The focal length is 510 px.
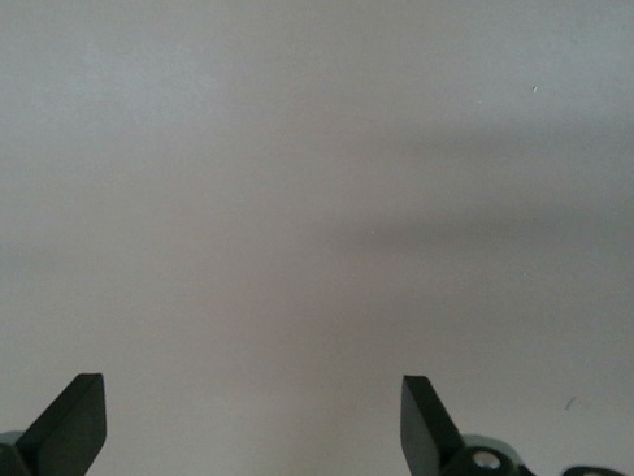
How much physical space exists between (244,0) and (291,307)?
13.34 inches

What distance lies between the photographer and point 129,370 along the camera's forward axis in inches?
23.72

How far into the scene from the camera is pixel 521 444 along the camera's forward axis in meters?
0.65

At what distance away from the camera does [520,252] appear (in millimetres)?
584

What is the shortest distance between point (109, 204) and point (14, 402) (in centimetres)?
28.6

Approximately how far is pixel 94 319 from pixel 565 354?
560 mm

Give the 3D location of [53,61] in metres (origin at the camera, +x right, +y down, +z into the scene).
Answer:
(-0.281, -0.188, 0.510)

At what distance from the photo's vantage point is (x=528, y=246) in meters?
0.58

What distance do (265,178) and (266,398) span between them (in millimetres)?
269

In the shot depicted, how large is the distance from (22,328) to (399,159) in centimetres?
48.4

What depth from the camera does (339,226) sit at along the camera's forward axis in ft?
1.86

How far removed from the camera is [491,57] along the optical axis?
1.736 feet

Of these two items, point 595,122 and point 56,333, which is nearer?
point 595,122

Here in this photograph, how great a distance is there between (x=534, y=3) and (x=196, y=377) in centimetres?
55.8

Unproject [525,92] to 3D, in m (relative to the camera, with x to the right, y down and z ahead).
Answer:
(0.220, -0.154, 0.540)

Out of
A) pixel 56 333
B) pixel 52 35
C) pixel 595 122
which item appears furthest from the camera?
pixel 56 333

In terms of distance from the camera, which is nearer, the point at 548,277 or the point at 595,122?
the point at 595,122

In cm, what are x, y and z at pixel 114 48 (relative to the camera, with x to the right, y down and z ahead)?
(-21.4, -20.0, 50.9)

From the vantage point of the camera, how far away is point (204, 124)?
532 millimetres

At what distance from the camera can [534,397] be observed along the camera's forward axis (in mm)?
631

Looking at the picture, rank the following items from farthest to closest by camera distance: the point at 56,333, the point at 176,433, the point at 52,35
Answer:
the point at 176,433, the point at 56,333, the point at 52,35

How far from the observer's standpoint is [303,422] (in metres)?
0.63
